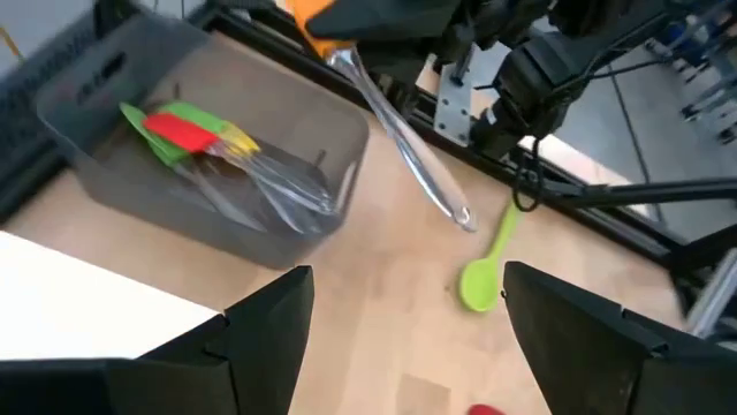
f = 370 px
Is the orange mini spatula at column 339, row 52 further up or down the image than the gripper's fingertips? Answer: Up.
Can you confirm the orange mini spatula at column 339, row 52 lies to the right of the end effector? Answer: No.
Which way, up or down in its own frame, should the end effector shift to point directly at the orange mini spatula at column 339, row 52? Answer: Up.
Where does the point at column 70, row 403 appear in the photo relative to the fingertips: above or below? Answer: Below.
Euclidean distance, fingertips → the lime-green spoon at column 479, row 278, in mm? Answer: 290 mm.
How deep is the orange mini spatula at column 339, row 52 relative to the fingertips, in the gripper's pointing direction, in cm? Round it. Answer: 12 cm.
